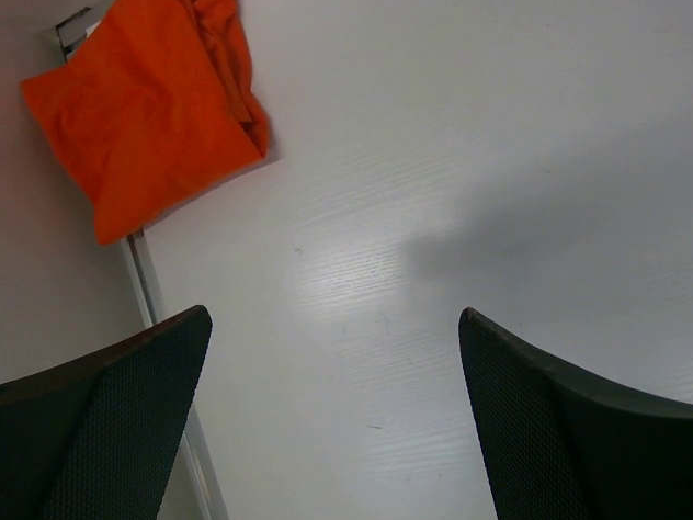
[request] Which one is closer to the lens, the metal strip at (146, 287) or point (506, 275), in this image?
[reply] point (506, 275)
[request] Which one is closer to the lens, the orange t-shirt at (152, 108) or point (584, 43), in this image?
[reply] point (584, 43)
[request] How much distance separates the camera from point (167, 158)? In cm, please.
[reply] roughly 36.5 centimeters
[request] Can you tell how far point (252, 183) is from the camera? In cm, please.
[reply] roughly 39.4 centimeters
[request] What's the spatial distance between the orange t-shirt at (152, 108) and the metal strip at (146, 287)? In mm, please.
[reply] roughly 184 millimeters
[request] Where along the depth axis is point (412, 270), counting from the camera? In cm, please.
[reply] roughly 35.9 centimeters
